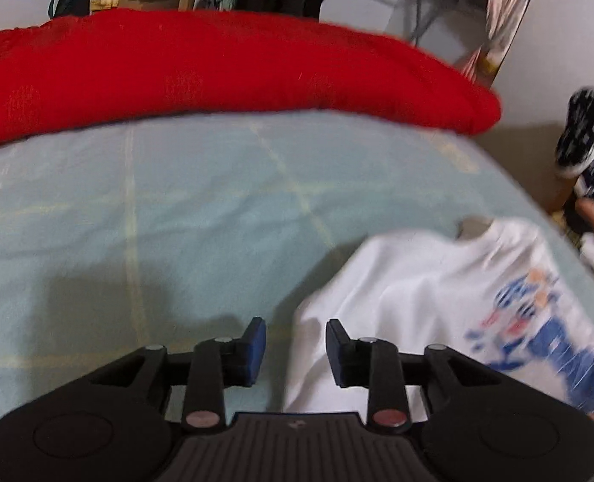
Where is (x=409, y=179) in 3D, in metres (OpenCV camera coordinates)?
(0.146, -0.081, 0.395)

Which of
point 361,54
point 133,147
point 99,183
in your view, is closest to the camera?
point 99,183

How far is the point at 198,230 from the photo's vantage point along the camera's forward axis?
0.24 metres

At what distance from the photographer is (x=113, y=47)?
296mm

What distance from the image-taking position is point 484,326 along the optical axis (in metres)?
0.22

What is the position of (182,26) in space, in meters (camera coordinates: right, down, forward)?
(-0.171, -0.326, 0.380)

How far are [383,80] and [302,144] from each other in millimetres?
239

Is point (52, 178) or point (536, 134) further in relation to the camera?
point (536, 134)

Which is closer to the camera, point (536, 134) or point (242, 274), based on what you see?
point (242, 274)

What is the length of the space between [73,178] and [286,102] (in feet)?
0.96

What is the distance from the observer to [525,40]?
1.12 m

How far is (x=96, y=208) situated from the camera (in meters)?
0.23

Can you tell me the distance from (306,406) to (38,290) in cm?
18.9

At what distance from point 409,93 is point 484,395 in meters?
0.58

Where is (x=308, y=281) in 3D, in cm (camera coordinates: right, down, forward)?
(0.8, 2.9, 22.9)

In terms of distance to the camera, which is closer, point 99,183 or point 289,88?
point 99,183

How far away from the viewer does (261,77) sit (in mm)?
380

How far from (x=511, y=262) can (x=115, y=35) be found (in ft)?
1.77

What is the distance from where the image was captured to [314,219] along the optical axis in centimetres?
28.1

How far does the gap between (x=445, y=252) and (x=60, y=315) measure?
0.29 m

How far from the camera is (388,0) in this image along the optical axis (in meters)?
1.90

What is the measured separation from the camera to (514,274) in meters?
0.24

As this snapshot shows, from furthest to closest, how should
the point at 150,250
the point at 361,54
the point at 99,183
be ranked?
1. the point at 361,54
2. the point at 99,183
3. the point at 150,250
